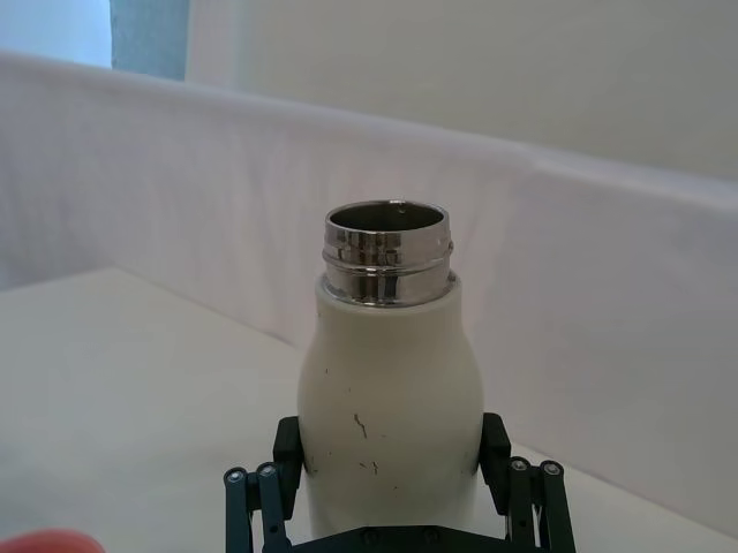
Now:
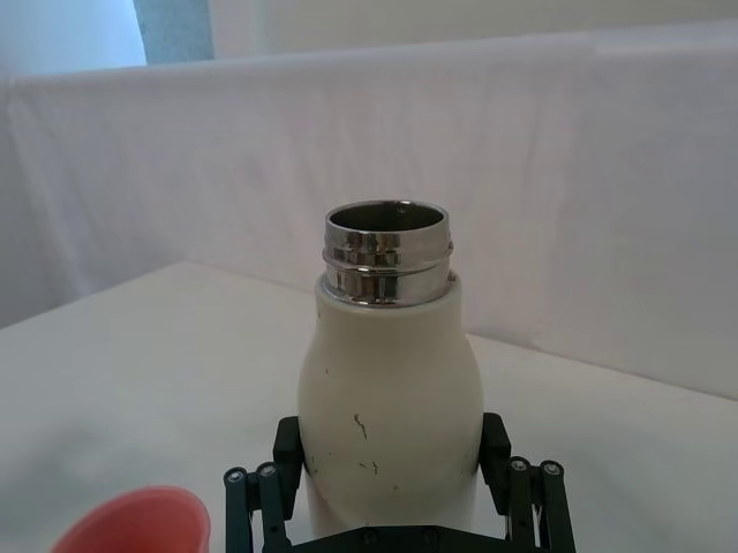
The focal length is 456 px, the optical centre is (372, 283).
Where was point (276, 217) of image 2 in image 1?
[225, 244]
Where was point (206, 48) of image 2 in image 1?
[181, 60]
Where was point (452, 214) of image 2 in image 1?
hidden
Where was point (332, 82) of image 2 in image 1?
[301, 131]
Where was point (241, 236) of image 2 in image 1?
[186, 257]
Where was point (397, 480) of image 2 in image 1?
moved
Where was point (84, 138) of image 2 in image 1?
[34, 127]
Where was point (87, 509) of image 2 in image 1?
out of view
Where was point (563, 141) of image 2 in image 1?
[501, 228]
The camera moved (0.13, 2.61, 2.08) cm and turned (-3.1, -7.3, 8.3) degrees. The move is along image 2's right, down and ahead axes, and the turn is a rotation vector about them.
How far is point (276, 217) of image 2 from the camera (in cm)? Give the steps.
Same point in image 1: (225, 244)
Lens distortion: small
With the camera's turn undone = (225, 244) rotated by (3.1, 7.3, -8.3) degrees = (281, 238)
Shift in y = 238 - 217 = 21 px
Pixels from centre = 238 - 283 = -45 px
Depth = (focal length × move down - pixels from centre × move ahead) / shift = (456 × 2.61 - (-45) × 2.08) / 21 = (1190.16 - (-93.6)) / 21 = 1283.76 / 21 = 61.1 cm
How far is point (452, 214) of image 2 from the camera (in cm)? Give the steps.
Same point in image 1: hidden, so can't triangulate
Estimated depth ≈ 46.7 cm
